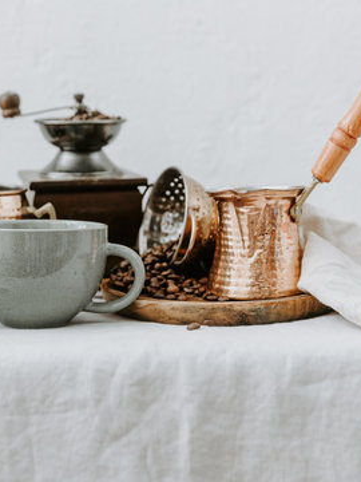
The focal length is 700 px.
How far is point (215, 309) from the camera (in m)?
0.727
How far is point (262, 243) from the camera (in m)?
0.750
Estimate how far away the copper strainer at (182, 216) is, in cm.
95.1
